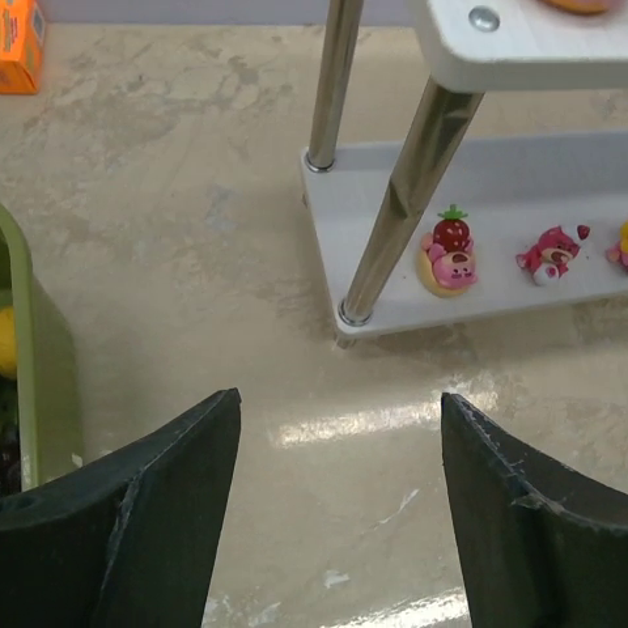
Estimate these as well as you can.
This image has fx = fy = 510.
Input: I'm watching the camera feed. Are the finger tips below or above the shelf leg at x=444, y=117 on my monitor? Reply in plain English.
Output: In the picture, the finger tips are below the shelf leg at x=444, y=117.
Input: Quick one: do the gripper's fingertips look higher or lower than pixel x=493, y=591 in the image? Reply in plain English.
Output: In the image, the gripper's fingertips appear higher than pixel x=493, y=591.
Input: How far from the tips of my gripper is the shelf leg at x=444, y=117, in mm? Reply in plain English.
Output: Measured at the fingertips, my distance to the shelf leg at x=444, y=117 is 137 millimeters.
